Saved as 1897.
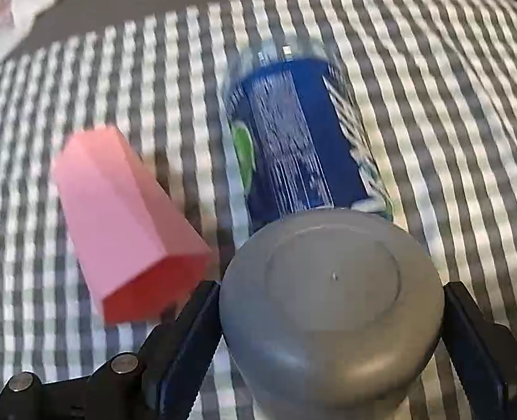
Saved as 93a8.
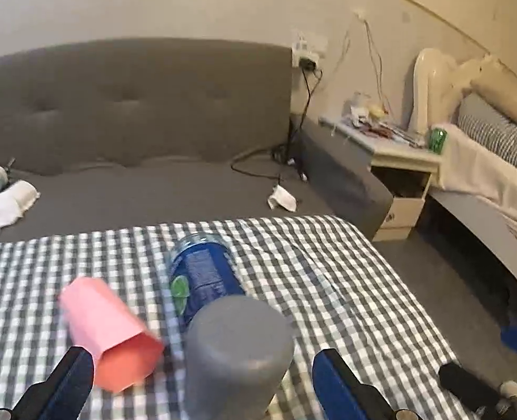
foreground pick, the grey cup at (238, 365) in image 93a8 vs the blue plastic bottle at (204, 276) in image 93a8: the grey cup
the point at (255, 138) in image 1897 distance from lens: 18.1 centimeters
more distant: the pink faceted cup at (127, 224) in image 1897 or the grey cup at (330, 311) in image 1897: the pink faceted cup
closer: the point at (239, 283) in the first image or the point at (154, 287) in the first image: the point at (239, 283) in the first image
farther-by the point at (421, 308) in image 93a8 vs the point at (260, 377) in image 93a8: 21.3 centimeters
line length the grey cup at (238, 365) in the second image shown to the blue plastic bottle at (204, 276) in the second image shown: 11.9 centimeters
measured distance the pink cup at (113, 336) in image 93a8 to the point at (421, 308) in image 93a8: 37.1 centimeters
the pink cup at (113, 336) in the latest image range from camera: 20.4 centimeters
